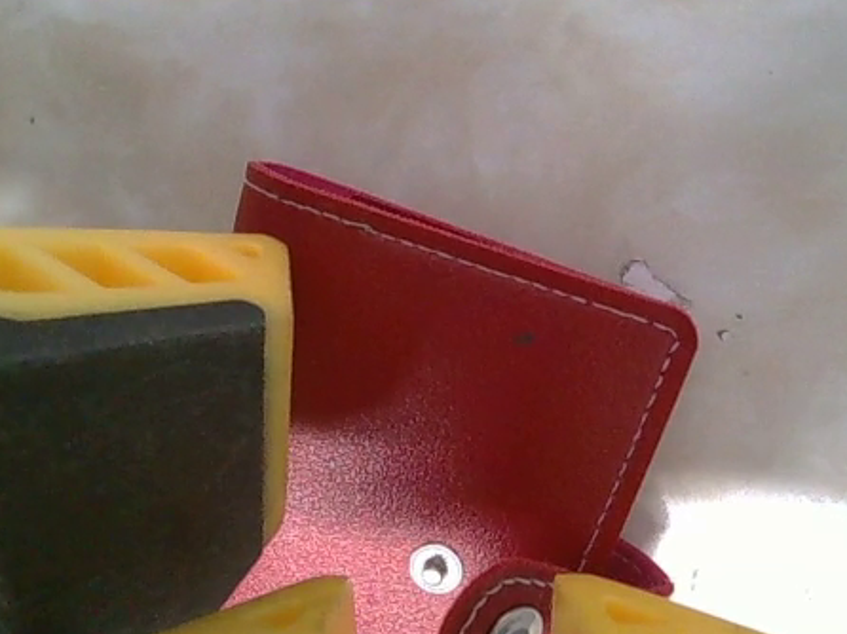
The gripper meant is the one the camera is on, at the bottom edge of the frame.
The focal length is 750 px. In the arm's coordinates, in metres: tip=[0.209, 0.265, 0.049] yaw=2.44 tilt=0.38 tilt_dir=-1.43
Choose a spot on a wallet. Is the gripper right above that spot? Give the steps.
Wallet: pixel (483, 388)
Going straight down, the gripper lands at: (498, 523)
Gap right in the picture ≈ -0.002 m
Gap up in the picture ≈ 0.022 m
Picture right, in the arm's axes = (cos(yaw), sin(yaw)) = (cos(2.44), sin(2.44)) = (-0.764, 0.645)
Picture up, in the arm's axes = (-sin(yaw), cos(yaw)) = (-0.645, -0.764)
Move = gap right × picture right + gap up × picture up = -0.002 × (-0.764, 0.645) + 0.022 × (-0.645, -0.764) = (-0.013, -0.018) m
Goal = tip + move = (0.209, 0.265) + (-0.013, -0.018) = (0.196, 0.247) m
Distance to move = √((-0.013)² + (-0.018)²) = 0.022 m
Lined up (within 0.02 m)? 0.022 ≥ 0.02, so no
